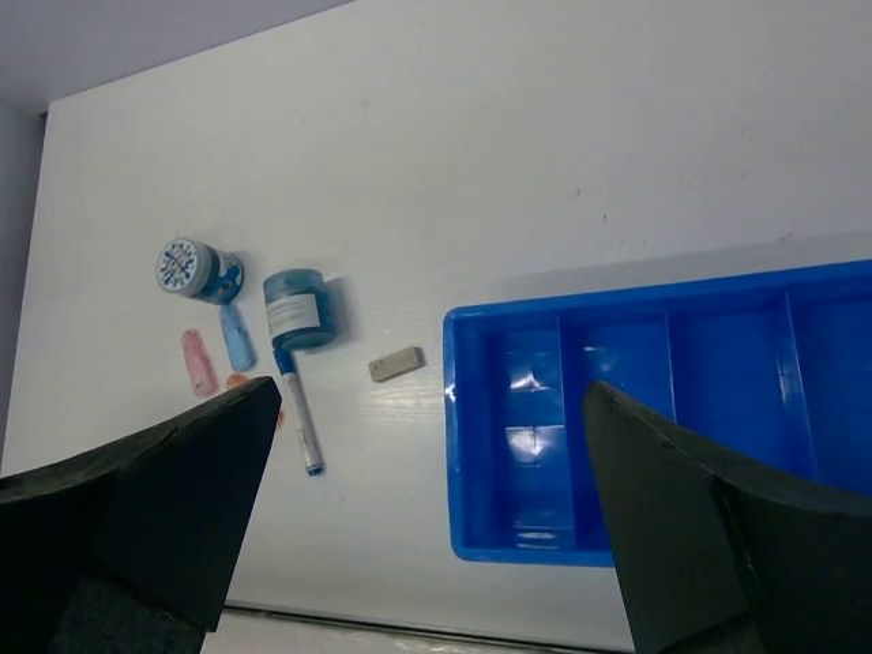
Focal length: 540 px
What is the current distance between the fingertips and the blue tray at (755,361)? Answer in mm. 379 millimetres in a straight line.
